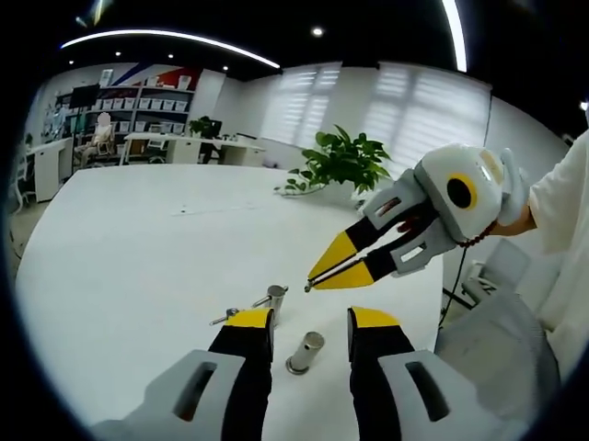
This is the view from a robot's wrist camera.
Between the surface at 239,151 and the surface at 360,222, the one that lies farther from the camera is the surface at 239,151.
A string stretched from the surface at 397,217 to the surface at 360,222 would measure 33 mm.
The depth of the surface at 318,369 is 179 mm.
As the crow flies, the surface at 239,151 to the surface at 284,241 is 3168 mm.
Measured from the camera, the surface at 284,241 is 443 mm away.
